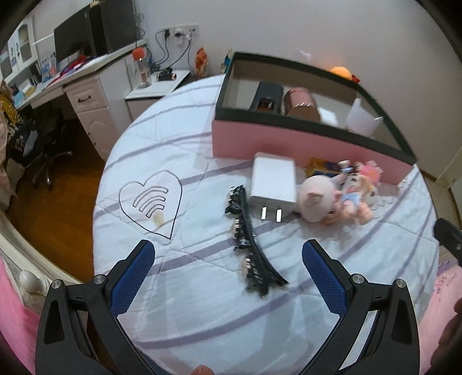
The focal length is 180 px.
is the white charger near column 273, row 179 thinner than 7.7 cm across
Yep.
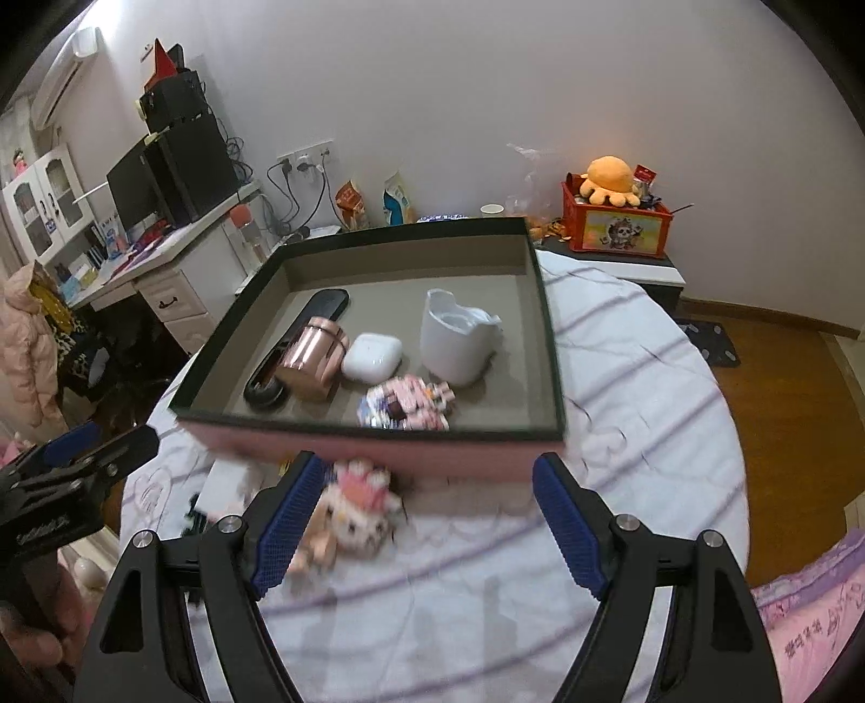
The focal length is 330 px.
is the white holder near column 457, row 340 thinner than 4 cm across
Nope.
